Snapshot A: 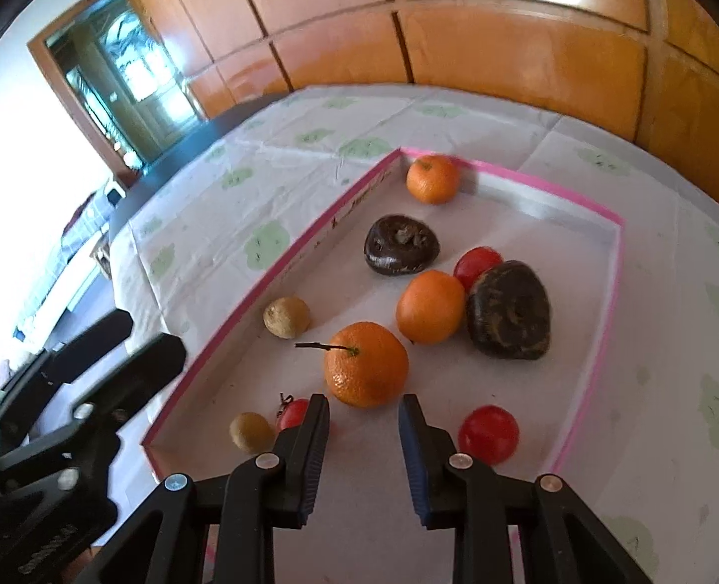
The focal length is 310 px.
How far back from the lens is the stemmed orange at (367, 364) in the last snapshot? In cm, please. 13.0
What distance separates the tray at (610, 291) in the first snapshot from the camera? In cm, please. 12.6
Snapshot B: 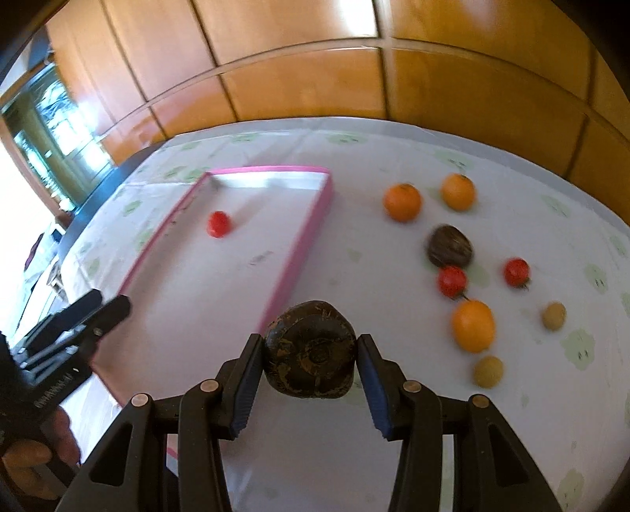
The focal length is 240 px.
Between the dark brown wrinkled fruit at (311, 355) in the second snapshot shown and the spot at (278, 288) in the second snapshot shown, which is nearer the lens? dark brown wrinkled fruit at (311, 355) in the second snapshot shown
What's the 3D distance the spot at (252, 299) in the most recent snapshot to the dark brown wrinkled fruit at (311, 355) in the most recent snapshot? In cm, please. 11.1
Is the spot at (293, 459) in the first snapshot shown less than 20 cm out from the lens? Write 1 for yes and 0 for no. 1
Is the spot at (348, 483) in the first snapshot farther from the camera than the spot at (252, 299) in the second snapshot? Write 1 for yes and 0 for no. 0
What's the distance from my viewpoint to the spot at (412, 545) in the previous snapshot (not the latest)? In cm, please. 10.5
